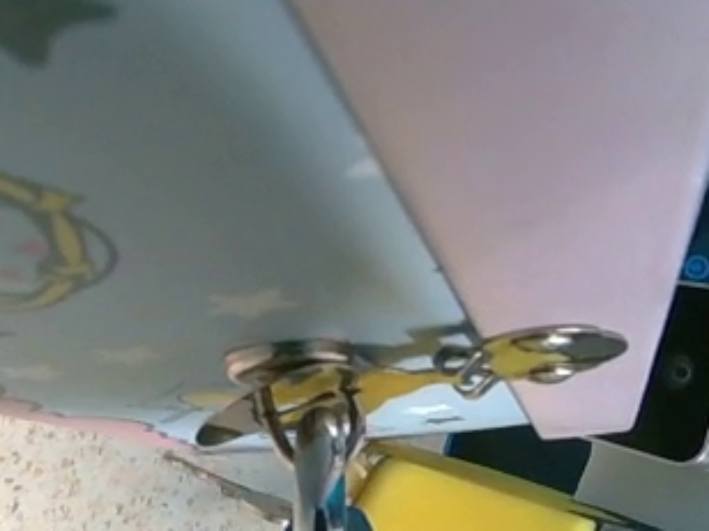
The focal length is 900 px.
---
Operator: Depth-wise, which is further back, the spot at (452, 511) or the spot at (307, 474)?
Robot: spot at (452, 511)
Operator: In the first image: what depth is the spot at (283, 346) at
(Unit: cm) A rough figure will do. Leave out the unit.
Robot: 9
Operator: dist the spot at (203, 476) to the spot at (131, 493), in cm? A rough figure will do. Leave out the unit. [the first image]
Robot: 4
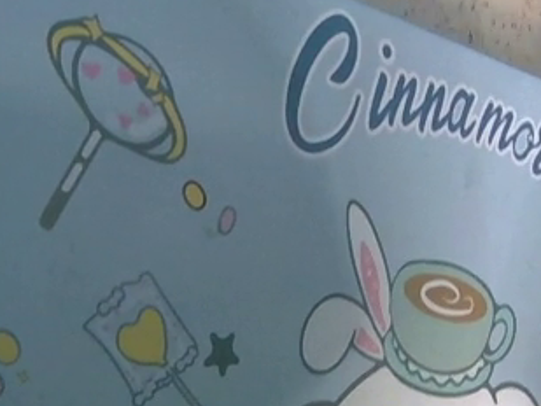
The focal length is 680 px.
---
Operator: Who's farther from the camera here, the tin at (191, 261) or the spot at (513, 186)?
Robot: spot at (513, 186)
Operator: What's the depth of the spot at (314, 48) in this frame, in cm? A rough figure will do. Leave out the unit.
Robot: 11
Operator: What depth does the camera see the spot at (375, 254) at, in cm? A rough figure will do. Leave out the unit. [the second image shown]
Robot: 11
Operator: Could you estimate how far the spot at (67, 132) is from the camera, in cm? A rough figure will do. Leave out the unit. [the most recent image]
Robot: 8
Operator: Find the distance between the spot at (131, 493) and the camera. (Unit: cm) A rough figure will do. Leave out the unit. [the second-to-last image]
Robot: 24
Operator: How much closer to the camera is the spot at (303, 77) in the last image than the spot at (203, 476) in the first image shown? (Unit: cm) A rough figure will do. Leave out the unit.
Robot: 17
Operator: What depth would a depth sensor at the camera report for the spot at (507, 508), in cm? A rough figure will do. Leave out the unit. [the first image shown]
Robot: 14
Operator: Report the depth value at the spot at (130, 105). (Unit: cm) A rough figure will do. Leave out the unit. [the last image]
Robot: 8
